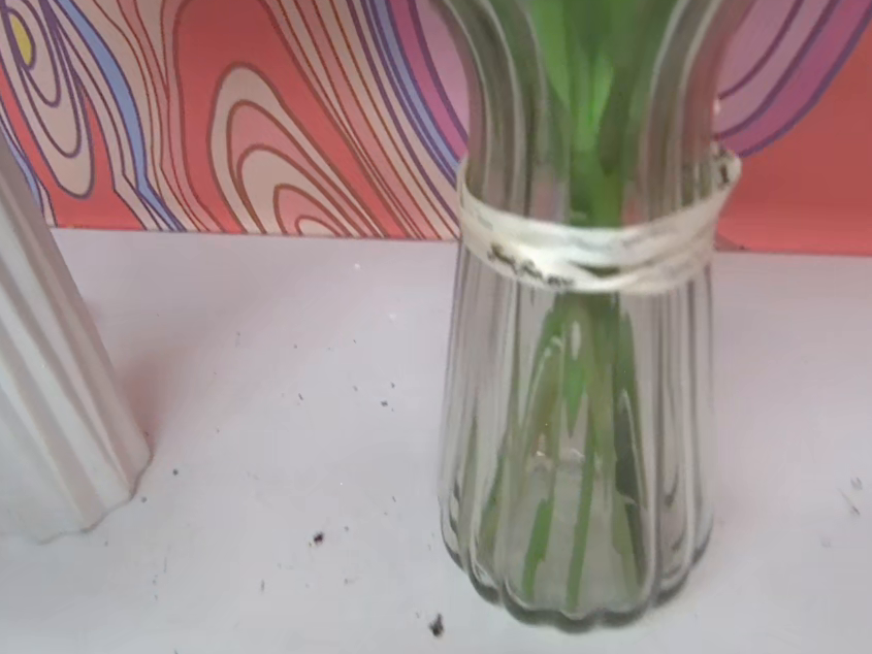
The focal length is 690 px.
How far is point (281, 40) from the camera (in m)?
0.481
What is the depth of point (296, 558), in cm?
30.5
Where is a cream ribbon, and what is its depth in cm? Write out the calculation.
Position in the image: (647, 256)
Endpoints: (471, 251), (717, 218)
Size in the image = √((717 - 471)² + (251 - 218)²) = 248 px
Physical size ≈ 6.4 cm
Depth = focal length × physical size / size in the image = 690 × 6.4 / 248 = 17.8 cm
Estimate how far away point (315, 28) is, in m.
0.470
